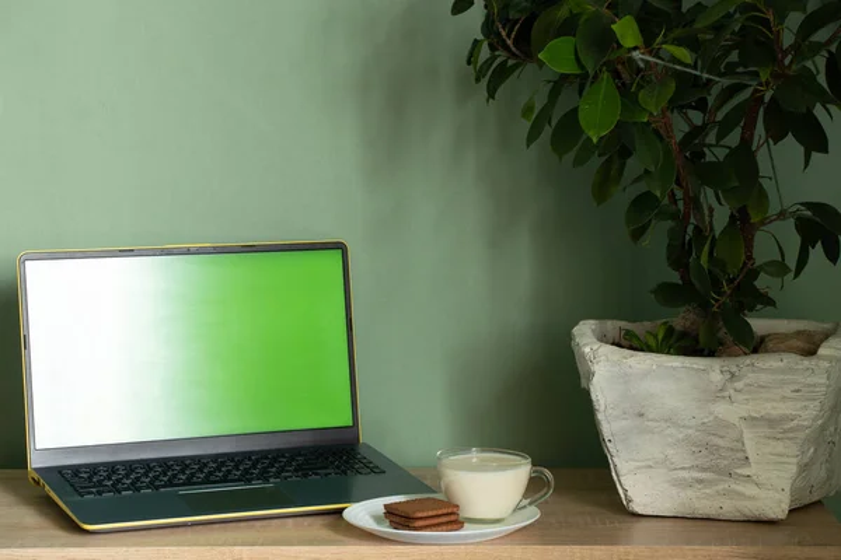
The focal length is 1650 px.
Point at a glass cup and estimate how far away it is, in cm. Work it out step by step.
Position in the image: (489, 482)
Opposite edges: (439, 475), (552, 489)
Apparent span = √((552 - 439)² + (489 - 475)²) = 114 px
Real span ≈ 10.6 cm
Depth = focal length × real span / apparent span = 1650 × 10.6 / 114 = 153.4 cm
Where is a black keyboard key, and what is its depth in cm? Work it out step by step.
Position in the image: (198, 486)
Opposite edges: (157, 487), (243, 483)
Apparent span = √((243 - 157)² + (487 - 483)²) = 86 px
Real span ≈ 8.4 cm
Depth = focal length × real span / apparent span = 1650 × 8.4 / 86 = 161.2 cm
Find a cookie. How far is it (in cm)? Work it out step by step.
Position in the image: (422, 520)
Opposite edges: (386, 518), (457, 520)
Apparent span = √((457 - 386)² + (520 - 518)²) = 71 px
Real span ≈ 6.5 cm
Depth = focal length × real span / apparent span = 1650 × 6.5 / 71 = 151.1 cm
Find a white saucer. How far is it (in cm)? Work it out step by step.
Position in the image: (466, 535)
Opposite edges: (342, 515), (534, 521)
Apparent span = √((534 - 342)² + (521 - 515)²) = 192 px
Real span ≈ 17.8 cm
Depth = focal length × real span / apparent span = 1650 × 17.8 / 192 = 153.0 cm
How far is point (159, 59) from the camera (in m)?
1.830
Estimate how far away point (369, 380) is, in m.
1.876
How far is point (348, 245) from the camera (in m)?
1.859
